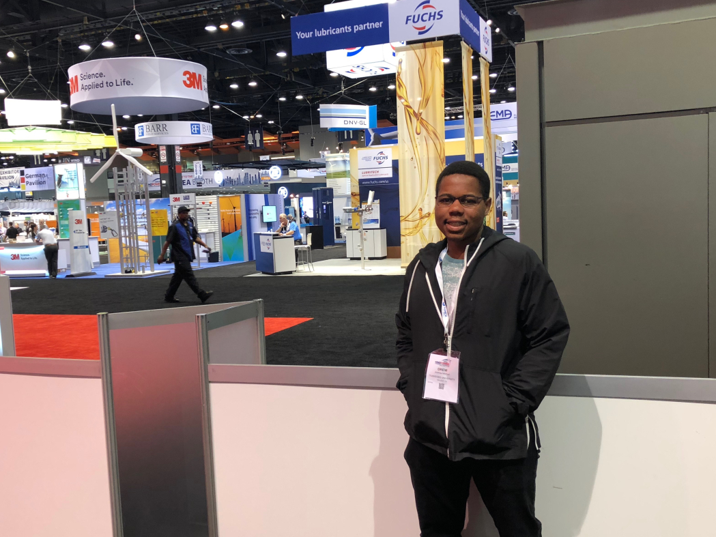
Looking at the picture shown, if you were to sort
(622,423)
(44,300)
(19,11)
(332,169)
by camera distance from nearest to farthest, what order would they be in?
(622,423) → (44,300) → (19,11) → (332,169)

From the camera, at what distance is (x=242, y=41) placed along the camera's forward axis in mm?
16933

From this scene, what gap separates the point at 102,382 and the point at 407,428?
3.89 ft

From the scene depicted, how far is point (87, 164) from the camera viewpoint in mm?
33399

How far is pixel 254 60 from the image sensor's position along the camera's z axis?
64.0 feet

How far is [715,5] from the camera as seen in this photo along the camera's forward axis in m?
3.23

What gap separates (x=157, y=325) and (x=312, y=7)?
14.0 m

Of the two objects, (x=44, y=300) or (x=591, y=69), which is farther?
(x=44, y=300)

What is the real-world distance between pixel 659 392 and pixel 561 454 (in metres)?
0.31

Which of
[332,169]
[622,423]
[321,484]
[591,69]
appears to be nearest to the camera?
[622,423]

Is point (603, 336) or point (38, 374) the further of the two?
point (603, 336)

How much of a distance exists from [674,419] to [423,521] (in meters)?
0.73

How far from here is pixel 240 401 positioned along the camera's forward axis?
88.5 inches

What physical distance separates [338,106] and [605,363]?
15.5 meters

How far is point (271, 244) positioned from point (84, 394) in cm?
1202

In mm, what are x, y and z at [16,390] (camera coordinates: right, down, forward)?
(-1282, 459, 2506)

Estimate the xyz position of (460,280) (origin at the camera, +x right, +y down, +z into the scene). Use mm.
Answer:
(262, 32, 1749)

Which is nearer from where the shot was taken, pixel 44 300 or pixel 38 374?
pixel 38 374

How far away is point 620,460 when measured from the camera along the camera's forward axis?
1.86 metres

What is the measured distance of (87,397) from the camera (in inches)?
95.3

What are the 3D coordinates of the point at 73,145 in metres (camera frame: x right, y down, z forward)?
(-7.06, -3.04, 16.78)

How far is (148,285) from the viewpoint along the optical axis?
1333cm

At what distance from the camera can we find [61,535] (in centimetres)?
252
